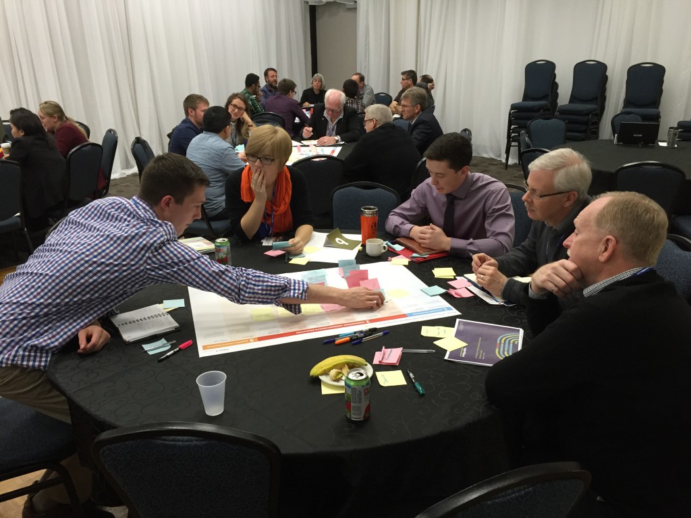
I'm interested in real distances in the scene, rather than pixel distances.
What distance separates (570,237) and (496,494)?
950 mm

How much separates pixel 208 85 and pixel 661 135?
7.18 meters

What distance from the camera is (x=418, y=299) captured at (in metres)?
2.03

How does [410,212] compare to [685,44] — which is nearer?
[410,212]

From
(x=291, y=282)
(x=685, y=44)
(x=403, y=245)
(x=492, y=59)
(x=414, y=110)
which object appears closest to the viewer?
(x=291, y=282)

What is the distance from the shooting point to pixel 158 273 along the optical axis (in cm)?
178

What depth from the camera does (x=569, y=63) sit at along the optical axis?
26.0 ft

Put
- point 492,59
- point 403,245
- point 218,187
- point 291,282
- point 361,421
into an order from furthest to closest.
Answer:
point 492,59 > point 218,187 > point 403,245 > point 291,282 > point 361,421

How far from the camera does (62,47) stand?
7.15 m

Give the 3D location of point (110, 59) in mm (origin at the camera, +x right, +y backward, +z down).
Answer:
(-3549, -7656, -3009)

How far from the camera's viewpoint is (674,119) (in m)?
7.15

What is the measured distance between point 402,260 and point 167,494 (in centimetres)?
149

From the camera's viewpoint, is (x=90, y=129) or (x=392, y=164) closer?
(x=392, y=164)

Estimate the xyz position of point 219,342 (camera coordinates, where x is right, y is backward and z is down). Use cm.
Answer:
(-43, -175, 29)

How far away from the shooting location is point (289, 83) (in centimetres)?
740

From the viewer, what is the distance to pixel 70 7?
23.5 feet

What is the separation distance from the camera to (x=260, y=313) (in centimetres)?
195

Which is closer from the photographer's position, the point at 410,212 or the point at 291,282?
the point at 291,282

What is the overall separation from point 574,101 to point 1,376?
8.02 m

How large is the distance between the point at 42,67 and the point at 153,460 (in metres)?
7.66

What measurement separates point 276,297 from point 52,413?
871 millimetres

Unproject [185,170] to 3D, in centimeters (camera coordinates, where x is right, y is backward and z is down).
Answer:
(-61, -193, -33)

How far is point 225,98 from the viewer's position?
9.30 meters
